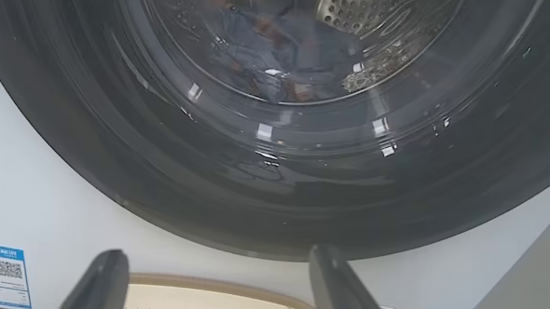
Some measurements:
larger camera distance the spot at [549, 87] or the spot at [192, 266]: the spot at [192, 266]
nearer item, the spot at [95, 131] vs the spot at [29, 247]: the spot at [95, 131]
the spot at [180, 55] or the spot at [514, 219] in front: the spot at [180, 55]
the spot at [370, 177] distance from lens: 389 mm
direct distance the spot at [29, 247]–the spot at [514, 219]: 480 mm
